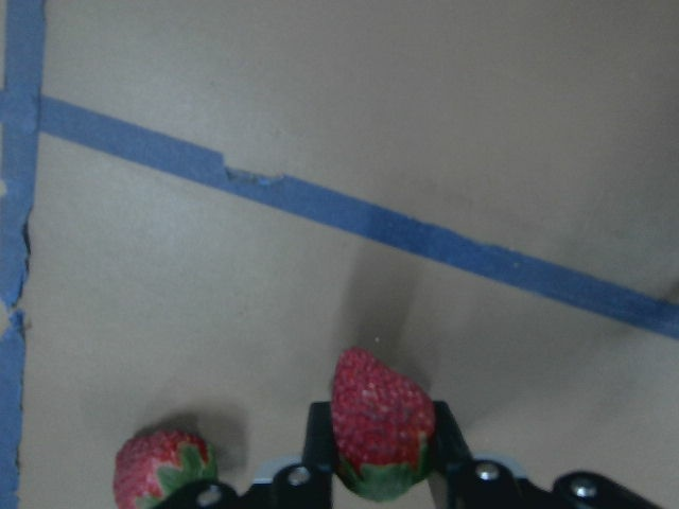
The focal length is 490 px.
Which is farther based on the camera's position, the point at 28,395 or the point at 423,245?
the point at 28,395

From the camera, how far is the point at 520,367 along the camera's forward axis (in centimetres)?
14.8

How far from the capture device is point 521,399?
0.152m

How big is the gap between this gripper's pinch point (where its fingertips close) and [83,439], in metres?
0.105

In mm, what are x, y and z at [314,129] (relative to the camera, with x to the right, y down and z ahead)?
(-7, -32, 125)

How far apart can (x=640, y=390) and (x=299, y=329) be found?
104mm

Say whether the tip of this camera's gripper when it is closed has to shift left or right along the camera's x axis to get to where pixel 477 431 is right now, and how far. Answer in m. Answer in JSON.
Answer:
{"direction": "right", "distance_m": 0.032}

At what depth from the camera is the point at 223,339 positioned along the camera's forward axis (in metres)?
0.152

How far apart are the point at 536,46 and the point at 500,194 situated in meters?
0.036

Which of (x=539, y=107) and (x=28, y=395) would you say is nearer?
(x=539, y=107)

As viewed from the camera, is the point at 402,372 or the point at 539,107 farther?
the point at 402,372

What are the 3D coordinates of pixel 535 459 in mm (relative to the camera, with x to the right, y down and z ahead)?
(64, 67, 162)

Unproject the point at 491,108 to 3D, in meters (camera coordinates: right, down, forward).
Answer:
(0.036, -0.036, 0.119)

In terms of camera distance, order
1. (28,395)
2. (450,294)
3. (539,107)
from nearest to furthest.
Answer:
(539,107)
(450,294)
(28,395)

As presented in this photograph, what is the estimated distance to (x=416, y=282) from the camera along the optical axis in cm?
13.9

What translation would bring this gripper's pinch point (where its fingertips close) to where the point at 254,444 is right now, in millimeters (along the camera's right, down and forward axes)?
(-42, 7, 8)

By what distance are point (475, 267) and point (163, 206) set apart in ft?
0.288

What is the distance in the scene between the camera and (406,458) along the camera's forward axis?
0.124 metres

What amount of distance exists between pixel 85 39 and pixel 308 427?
0.118 metres

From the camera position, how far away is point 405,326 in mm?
145

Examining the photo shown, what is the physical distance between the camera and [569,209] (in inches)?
5.02

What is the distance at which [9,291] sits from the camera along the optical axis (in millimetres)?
151

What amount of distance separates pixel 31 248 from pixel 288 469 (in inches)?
3.90

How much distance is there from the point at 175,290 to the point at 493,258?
0.302 ft

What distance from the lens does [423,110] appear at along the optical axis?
121 millimetres

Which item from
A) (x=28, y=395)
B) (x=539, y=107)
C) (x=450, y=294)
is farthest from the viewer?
(x=28, y=395)
